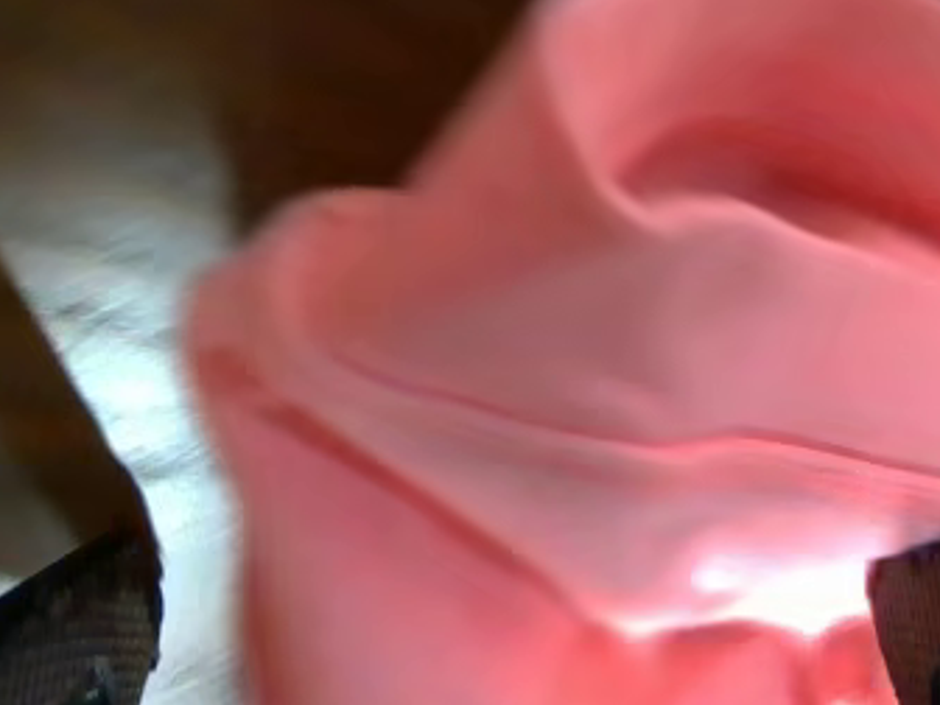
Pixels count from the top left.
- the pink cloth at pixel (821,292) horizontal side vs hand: right
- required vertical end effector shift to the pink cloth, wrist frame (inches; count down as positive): -1
